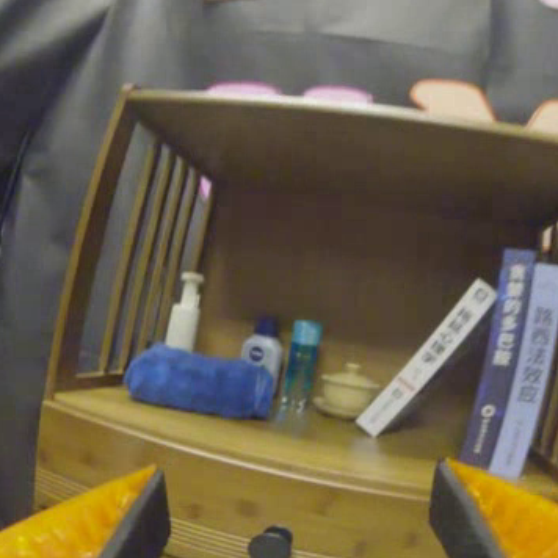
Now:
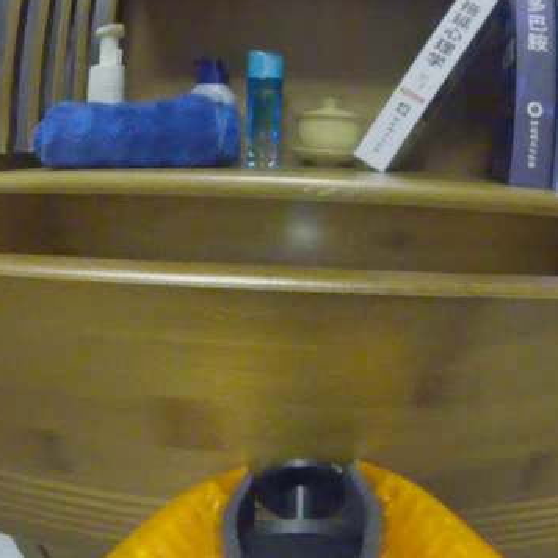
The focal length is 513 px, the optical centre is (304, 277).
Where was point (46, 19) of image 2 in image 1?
[147, 262]
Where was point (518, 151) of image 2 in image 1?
[469, 439]
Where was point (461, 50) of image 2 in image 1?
[451, 350]
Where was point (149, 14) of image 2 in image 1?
[226, 253]
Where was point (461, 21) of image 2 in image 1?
[455, 326]
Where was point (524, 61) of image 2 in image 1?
[488, 373]
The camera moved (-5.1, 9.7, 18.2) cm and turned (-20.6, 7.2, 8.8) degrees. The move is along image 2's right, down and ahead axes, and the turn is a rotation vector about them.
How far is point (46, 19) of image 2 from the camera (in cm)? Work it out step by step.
In image 1: (147, 262)
Lens distortion: too large to triangulate
Depth: about 39.7 cm
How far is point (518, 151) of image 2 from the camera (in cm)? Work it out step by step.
In image 1: (469, 439)
Lens distortion: too large to triangulate
Depth: about 38.0 cm
